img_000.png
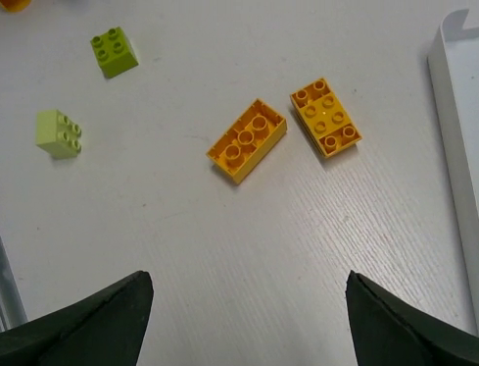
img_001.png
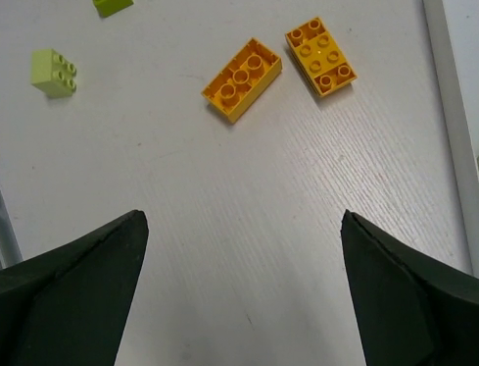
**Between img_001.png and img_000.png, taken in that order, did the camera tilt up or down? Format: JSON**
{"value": "up"}

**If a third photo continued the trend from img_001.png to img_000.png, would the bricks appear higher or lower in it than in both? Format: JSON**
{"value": "lower"}

